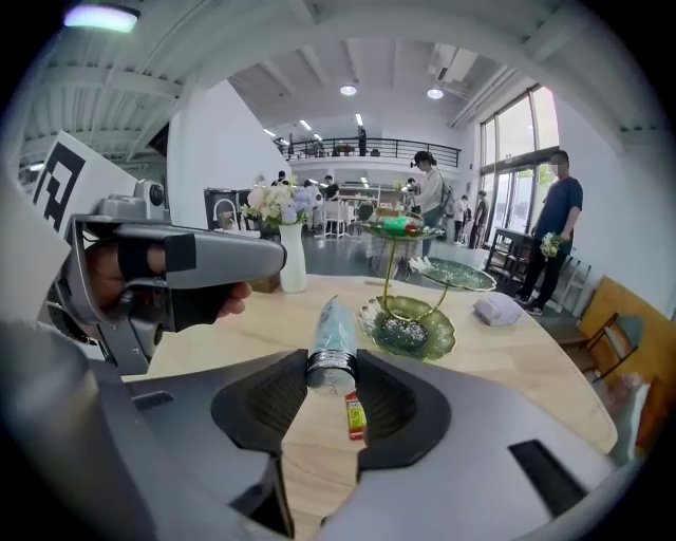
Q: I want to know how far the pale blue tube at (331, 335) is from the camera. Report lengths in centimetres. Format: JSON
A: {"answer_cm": 11.2}
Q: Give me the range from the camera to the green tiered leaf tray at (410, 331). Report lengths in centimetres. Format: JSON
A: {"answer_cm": 37.2}
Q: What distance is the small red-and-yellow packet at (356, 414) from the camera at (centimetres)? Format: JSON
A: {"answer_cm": 20.6}
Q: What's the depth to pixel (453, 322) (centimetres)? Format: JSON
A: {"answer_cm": 42.0}
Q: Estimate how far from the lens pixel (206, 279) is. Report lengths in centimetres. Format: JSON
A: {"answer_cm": 7.9}
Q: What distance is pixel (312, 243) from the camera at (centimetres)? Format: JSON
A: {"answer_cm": 323.2}
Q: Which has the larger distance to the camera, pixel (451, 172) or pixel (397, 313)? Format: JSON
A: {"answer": "pixel (451, 172)"}
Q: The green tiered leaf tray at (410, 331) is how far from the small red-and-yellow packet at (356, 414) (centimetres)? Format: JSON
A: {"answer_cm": 24.2}
